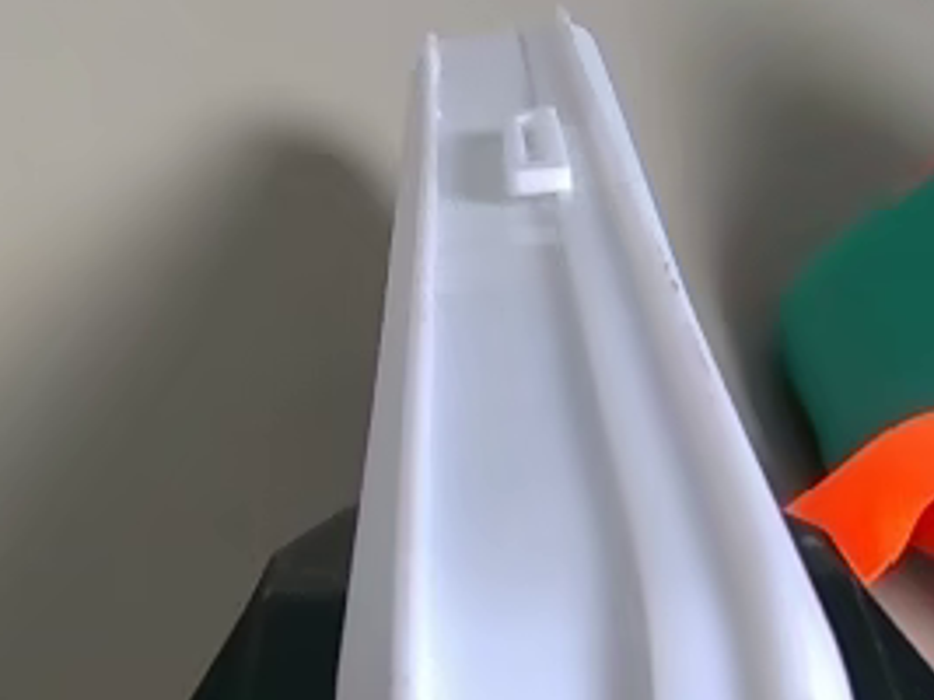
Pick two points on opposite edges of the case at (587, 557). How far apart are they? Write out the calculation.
Physical size ≈ 2.7 cm
Opposite edges: (353, 568), (794, 548)
Apparent size = √((794 - 353)² + (568 - 548)²) = 441 px
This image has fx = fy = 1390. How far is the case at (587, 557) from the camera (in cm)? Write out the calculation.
Distance = focal length · physical size / apparent size = 1390 · 2.7 / 441 = 8.5 cm
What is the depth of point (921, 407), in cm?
30.1
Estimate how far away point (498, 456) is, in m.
0.095
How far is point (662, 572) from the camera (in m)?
0.085
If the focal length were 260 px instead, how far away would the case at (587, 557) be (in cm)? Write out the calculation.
Distance = focal length · physical size / apparent size = 260 · 2.7 / 441 = 1.6 cm
